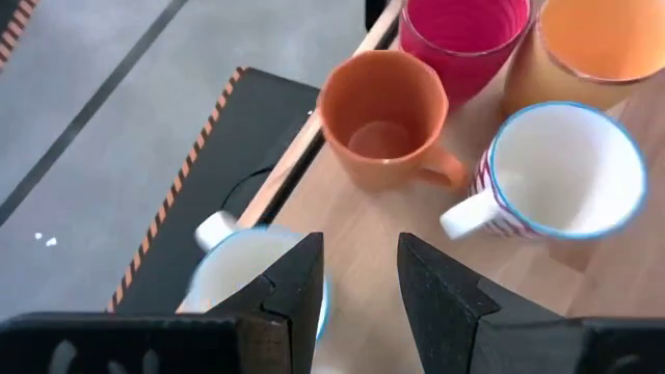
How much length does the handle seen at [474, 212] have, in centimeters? 3.6 cm
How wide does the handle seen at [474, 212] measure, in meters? 0.017 m
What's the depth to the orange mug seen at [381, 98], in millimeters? 274 mm
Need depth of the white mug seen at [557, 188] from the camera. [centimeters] 19.1 cm
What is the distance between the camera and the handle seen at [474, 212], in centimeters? 20.3 cm
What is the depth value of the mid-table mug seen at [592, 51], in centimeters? 21.8 cm
